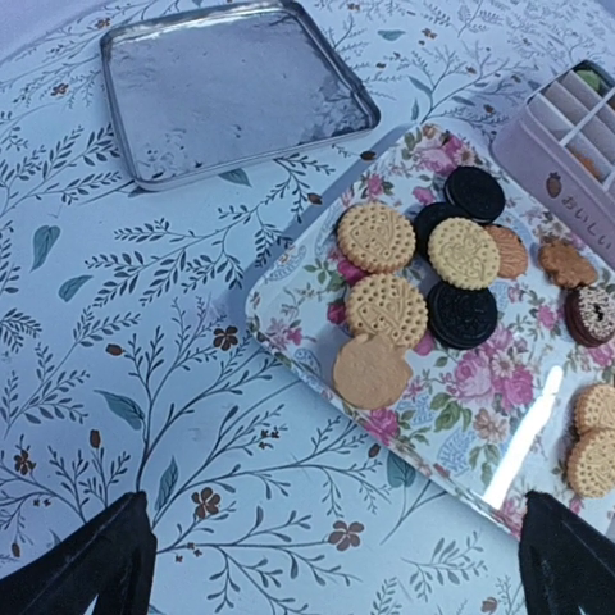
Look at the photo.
Operator: Along the approach axis only, how far from the fingertips to the brown flower-shaped cookie at (566, 268)?
Robot: 208mm
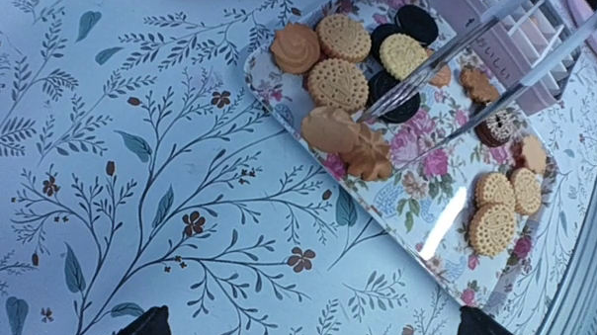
Operator: Along the approach axis only, how far from the fingertips to the pink compartment box at (521, 41)?
Robot: 271mm
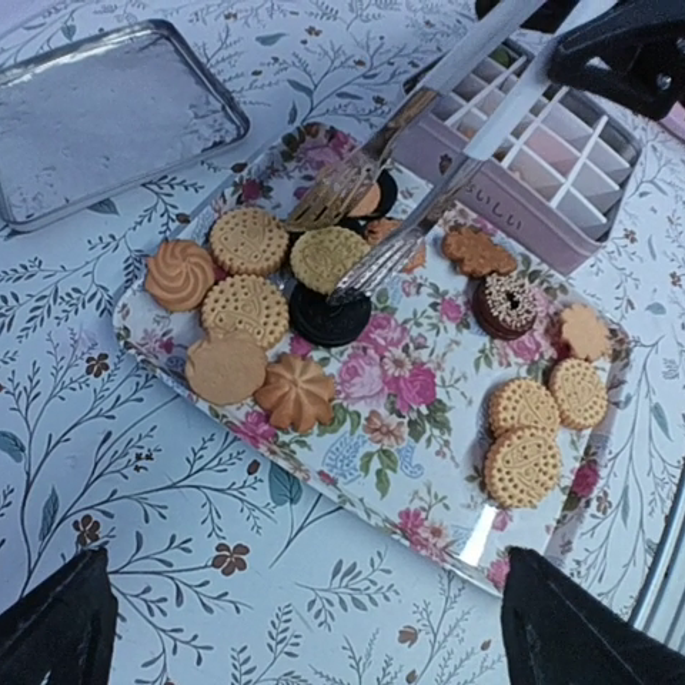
Operator: Along the approach axis only, how far from the fingertips to the floral tray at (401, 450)?
Robot: 145mm
